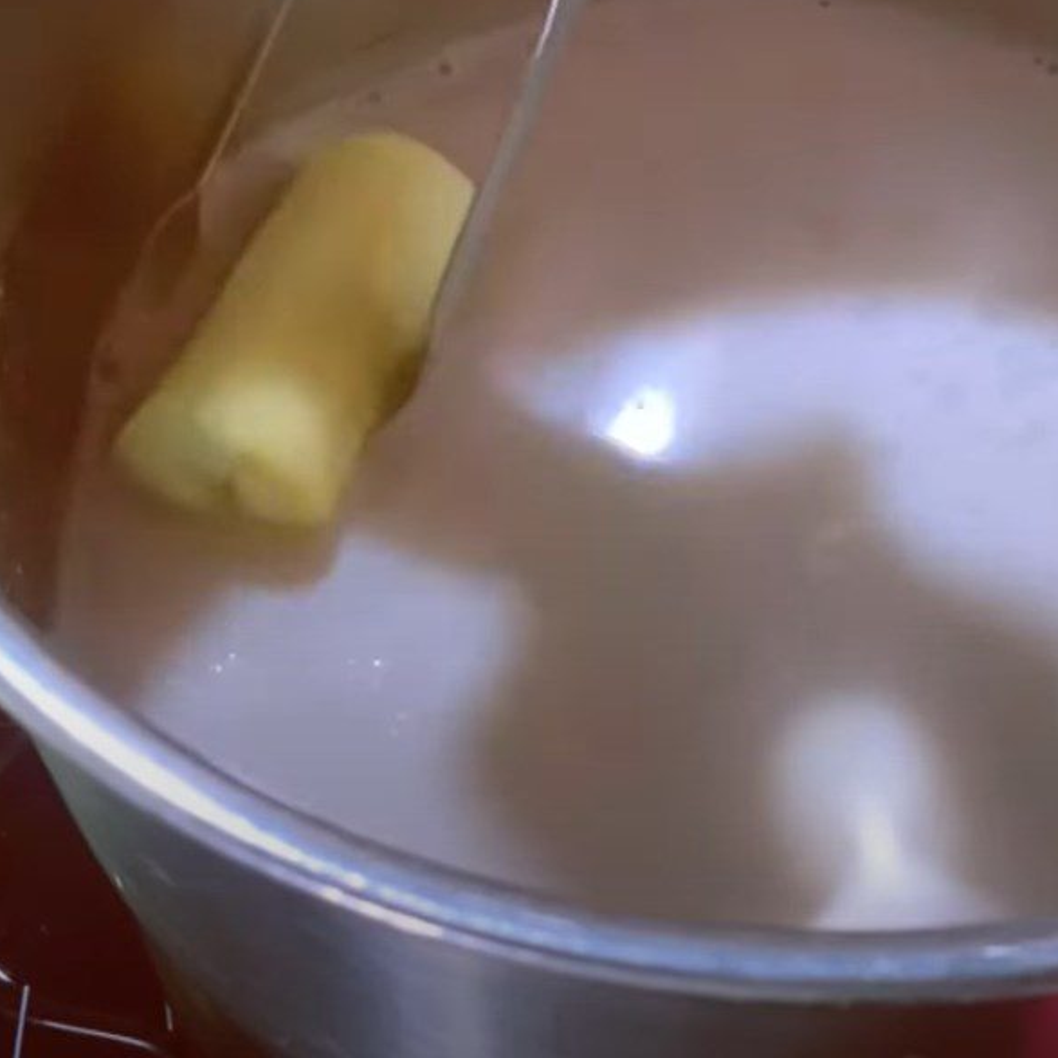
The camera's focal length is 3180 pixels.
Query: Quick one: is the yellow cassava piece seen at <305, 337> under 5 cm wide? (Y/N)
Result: Y
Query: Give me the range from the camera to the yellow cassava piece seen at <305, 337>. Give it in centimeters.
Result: 47.8
